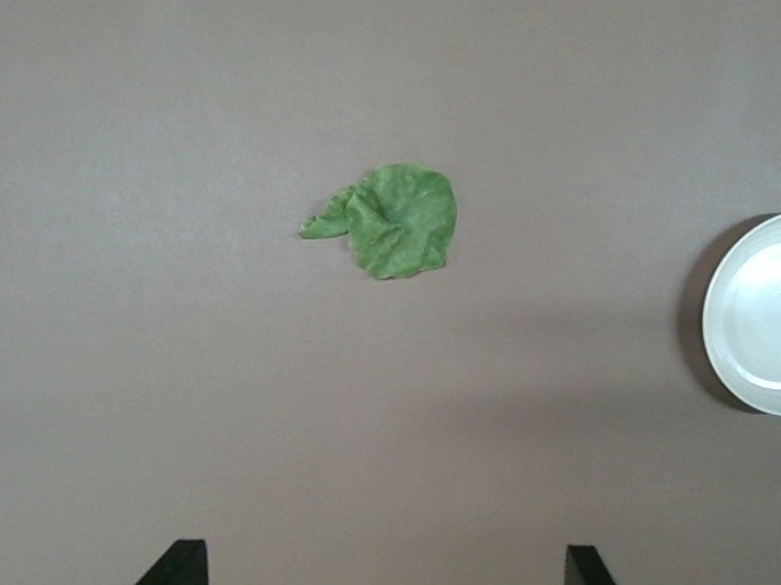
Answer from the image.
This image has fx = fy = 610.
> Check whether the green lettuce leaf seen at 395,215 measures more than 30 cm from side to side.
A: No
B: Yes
A
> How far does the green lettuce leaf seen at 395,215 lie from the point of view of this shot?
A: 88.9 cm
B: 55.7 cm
B
